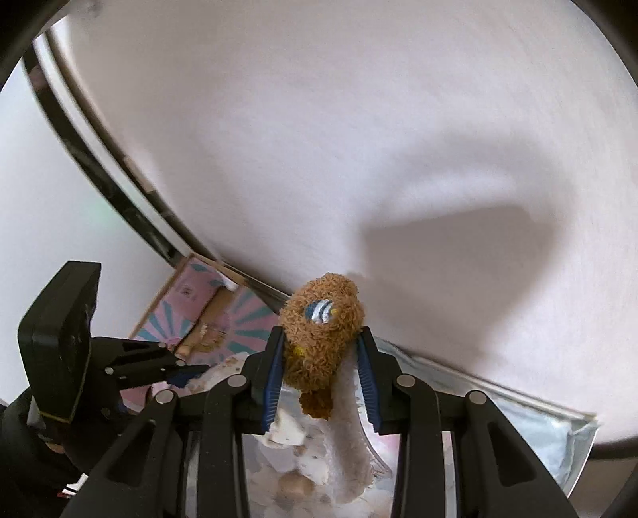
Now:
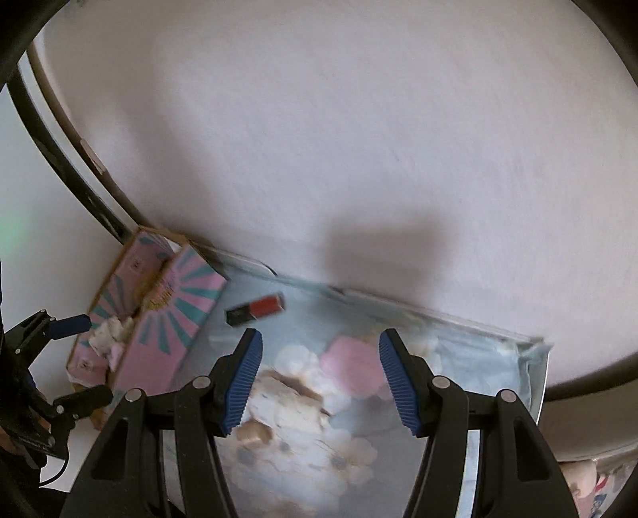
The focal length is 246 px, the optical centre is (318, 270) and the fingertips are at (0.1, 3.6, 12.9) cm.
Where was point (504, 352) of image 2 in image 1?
[557, 424]
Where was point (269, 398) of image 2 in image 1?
[319, 459]
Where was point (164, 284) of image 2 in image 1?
[217, 328]
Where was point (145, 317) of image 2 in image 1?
[194, 359]
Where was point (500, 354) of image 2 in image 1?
[553, 427]
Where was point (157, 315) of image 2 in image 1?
[208, 358]
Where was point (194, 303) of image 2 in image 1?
[249, 345]
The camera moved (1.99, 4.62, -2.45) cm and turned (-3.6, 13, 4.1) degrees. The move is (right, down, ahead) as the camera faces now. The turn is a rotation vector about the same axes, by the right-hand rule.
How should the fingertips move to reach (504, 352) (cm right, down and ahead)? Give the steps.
In image 1: (557, 424)
Lens distortion: too large to triangulate
Depth by eye ≈ 21.8 cm
Right of the camera ≈ 22.3 cm
Down from the camera ≈ 9.8 cm
From the fingertips = (right, down, depth) − fingertips = (22.3, 9.8, 21.8) − (0.1, 3.6, 12.9) = (22.2, 6.2, 8.9) cm
Between the fingers? no
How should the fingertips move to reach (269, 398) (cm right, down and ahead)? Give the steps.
In image 1: (319, 459)
Lens distortion: too large to triangulate
Depth by eye ≈ 26.3 cm
Right of the camera ≈ -5.9 cm
Down from the camera ≈ 15.5 cm
From the fingertips = (right, down, depth) − fingertips = (-5.9, 15.5, 26.3) − (0.1, 3.6, 12.9) = (-6.0, 11.9, 13.4) cm
Between the fingers? no
